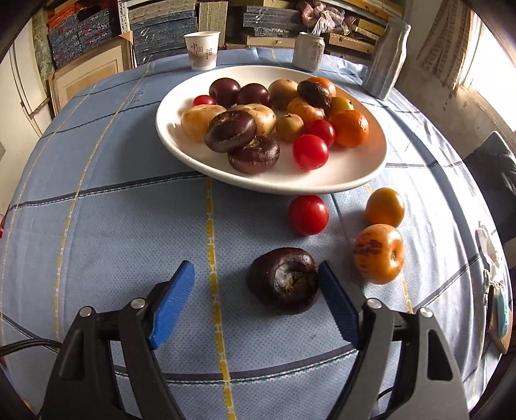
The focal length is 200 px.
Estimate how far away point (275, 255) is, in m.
0.12
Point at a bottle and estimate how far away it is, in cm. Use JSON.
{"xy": [380, 88], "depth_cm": 30.7}
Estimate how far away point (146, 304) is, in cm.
7.1
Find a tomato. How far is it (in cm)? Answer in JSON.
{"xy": [309, 216], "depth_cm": 13.0}
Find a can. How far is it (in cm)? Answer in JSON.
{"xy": [309, 48], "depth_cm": 29.9}
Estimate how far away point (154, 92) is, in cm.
26.4
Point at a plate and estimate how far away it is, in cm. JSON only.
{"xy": [348, 168], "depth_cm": 17.4}
